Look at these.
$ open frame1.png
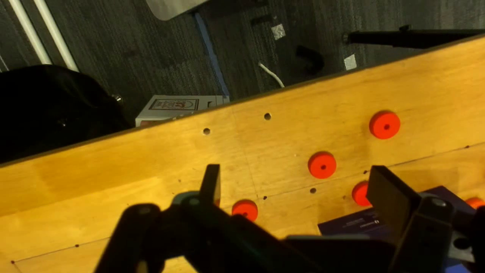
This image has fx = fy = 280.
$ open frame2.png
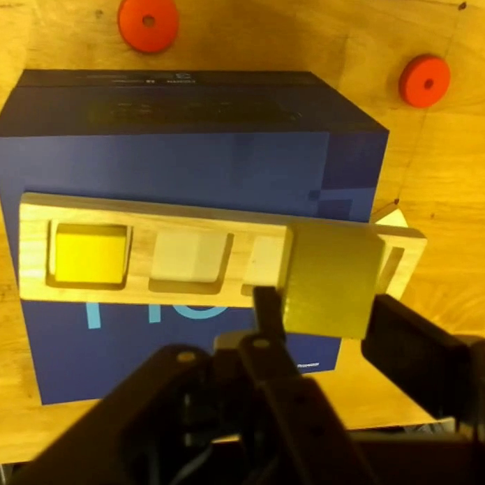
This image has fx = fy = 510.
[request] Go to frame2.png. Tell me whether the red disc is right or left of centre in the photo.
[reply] right
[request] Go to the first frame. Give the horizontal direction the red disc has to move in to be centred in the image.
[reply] left
